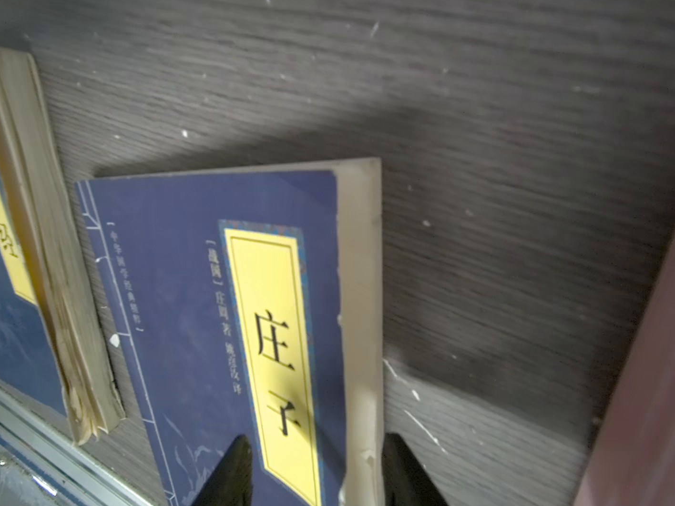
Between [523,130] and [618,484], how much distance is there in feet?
0.303

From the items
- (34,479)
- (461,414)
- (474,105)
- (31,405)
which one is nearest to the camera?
(474,105)

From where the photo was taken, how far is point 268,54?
0.099 meters

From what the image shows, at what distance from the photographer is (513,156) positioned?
0.281ft

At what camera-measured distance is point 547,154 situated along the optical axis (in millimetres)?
83

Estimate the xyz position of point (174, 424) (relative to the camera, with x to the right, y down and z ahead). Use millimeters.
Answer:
(-81, 79, 151)

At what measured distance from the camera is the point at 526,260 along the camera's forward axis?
9.1cm

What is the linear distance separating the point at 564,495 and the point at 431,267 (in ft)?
0.273

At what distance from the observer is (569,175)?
0.083 m

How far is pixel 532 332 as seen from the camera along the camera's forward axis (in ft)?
0.313

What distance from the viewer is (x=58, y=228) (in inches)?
5.79

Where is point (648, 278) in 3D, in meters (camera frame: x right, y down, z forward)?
(0.076, 0.006, 0.083)

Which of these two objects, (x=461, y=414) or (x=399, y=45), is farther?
(x=461, y=414)

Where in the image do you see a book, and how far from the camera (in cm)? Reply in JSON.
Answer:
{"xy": [199, 325], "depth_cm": 12.0}

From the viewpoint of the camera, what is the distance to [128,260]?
0.427 ft

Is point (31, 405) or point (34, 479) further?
point (34, 479)

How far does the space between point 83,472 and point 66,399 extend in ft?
0.389

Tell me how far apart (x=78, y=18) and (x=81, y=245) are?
0.093 m
